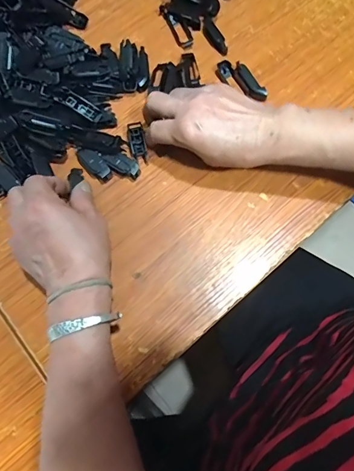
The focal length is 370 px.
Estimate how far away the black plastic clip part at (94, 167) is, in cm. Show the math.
Endpoints: (81, 148), (106, 181)
Real size ≈ 4.6 cm
Size in pixels = √((106 - 81)² + (181 - 148)²) = 41 px
Distance from the camera = focal length × real size / size in pixels = 370 × 4.6 / 41 = 41.5 cm
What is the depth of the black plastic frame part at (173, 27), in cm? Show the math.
Endpoints: (164, 3), (189, 48)
Real size ≈ 6.4 cm
Size in pixels = √((189 - 164)² + (48 - 3)²) = 51 px
Distance from the camera = focal length × real size / size in pixels = 370 × 6.4 / 51 = 46.4 cm
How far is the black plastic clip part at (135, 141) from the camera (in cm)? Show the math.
Endpoints: (138, 122), (144, 160)
Real size ≈ 4.3 cm
Size in pixels = √((144 - 138)² + (160 - 122)²) = 38 px
Distance from the camera = focal length × real size / size in pixels = 370 × 4.3 / 38 = 41.9 cm
